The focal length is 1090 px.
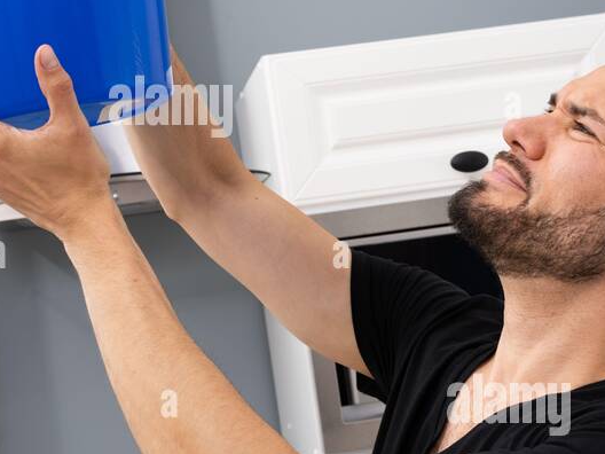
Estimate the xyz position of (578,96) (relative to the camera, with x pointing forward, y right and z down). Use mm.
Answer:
(1170, 284, -136)

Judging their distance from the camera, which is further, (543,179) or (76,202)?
(543,179)

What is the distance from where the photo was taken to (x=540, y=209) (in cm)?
111

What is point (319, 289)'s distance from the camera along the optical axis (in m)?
1.28

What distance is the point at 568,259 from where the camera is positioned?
3.59 feet

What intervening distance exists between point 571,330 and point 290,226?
32 centimetres

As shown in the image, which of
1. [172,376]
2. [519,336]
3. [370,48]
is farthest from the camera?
[370,48]

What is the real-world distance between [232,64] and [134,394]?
71.5 inches

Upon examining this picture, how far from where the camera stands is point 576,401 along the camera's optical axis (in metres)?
1.01

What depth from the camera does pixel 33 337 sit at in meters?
2.40

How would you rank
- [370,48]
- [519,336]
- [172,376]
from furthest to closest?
[370,48]
[519,336]
[172,376]

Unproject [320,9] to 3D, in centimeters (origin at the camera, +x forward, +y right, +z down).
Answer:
(255, 4, -51)

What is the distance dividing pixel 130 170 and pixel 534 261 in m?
1.03

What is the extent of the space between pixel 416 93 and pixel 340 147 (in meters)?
0.17

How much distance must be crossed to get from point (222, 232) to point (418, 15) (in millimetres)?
1493

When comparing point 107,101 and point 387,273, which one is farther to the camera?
point 387,273

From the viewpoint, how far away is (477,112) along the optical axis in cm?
202

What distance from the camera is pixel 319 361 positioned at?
1.91 meters

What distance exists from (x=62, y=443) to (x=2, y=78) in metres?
1.70

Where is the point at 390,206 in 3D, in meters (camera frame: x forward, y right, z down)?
(1.96, 0.15, -0.04)

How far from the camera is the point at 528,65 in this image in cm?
205

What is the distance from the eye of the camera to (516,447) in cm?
95

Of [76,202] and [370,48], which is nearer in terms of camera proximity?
[76,202]
